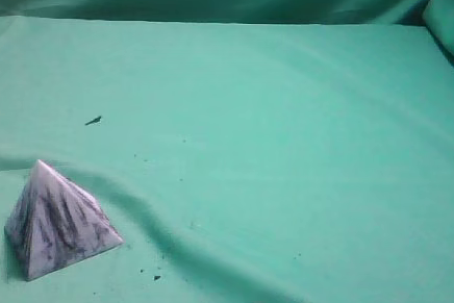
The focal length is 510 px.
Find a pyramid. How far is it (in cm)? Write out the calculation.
Pixel: (55, 225)
Edge pixels: (30, 172), (75, 263)
Apparent size = sqrt((75 - 30)^2 + (263 - 172)^2) = 102 px
Physical size: about 6.2 cm
Distance from the camera = focal length * physical size / apparent size = 510 * 6.2 / 102 = 31.0 cm
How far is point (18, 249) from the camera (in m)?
0.327
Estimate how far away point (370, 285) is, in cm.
31.0
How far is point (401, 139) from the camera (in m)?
0.442
